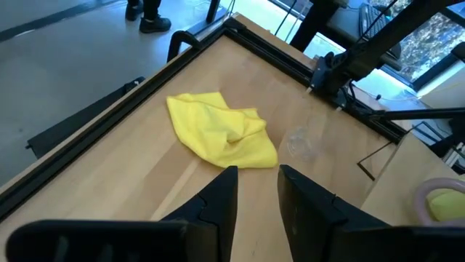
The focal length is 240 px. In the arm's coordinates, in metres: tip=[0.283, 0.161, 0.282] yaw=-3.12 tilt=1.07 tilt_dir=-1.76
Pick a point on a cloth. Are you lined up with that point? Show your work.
Cloth: at (221, 132)
Where the gripper would land if lowered straight down: below the image
Gap right in the image ≈ 0.051 m
Gap up in the image ≈ 0.218 m
Image right, in the arm's axes = (cos(yaw), sin(yaw)) = (cos(-3.12), sin(-3.12)) = (-1.000, -0.022)
Image up, in the arm's axes = (-sin(yaw), cos(yaw)) = (0.022, -1.000)
Move = gap right × image right + gap up × image up = 0.051 × (-1.000, -0.022) + 0.218 × (0.022, -1.000) = (-0.046, -0.219) m
New position = tip + move = (0.283, 0.161) + (-0.046, -0.219) = (0.237, -0.058) m
Length of the move = √((-0.046)² + (-0.219)²) = 0.224 m
Lined up (within 0.02 m)? 0.224 ≥ 0.02, so no
